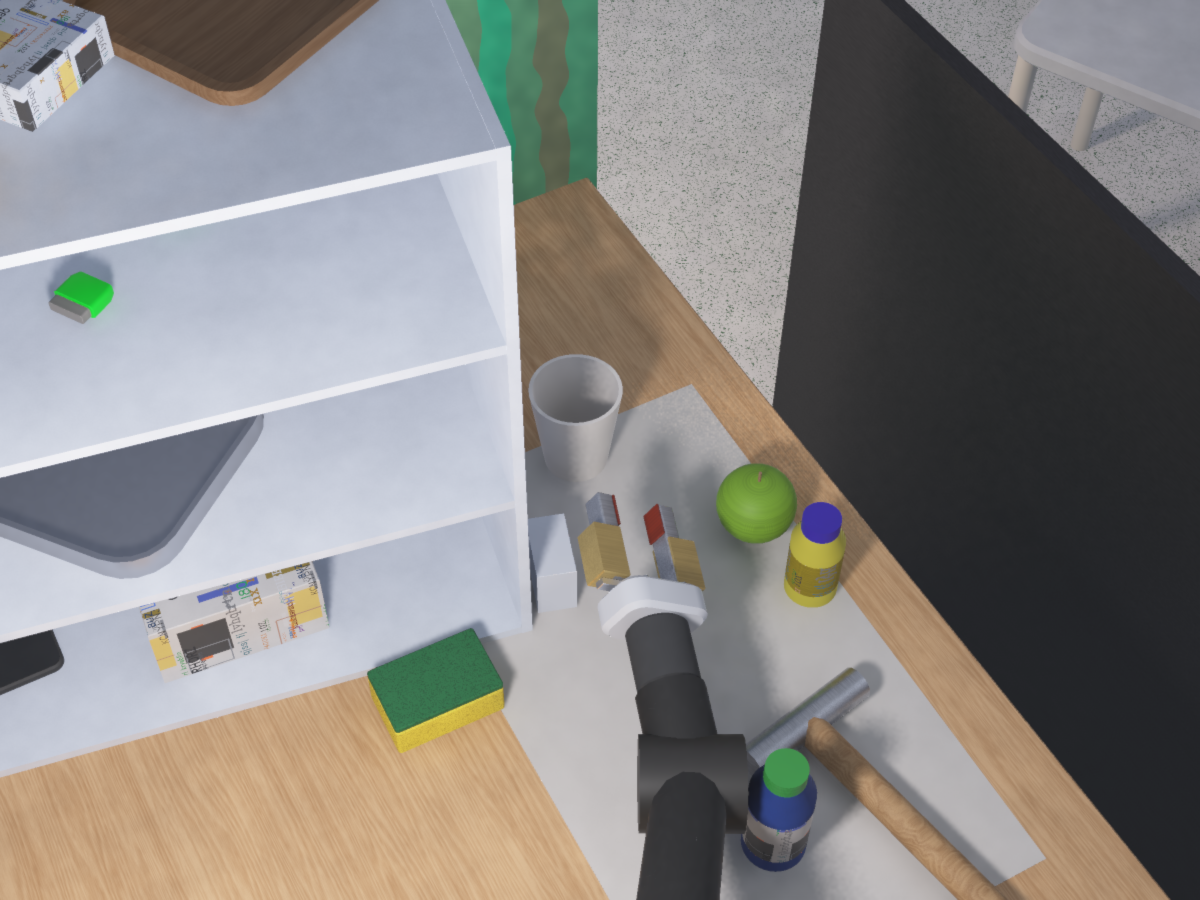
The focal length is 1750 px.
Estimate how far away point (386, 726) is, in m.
1.31
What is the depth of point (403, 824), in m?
1.26
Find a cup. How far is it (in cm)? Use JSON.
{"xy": [575, 401], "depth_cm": 146.1}
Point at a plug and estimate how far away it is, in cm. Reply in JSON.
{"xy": [81, 297], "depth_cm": 111.0}
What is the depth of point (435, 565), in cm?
139.3
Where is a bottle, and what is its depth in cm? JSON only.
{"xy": [815, 556], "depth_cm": 132.9}
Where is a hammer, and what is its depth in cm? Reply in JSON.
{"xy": [868, 781], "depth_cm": 125.7}
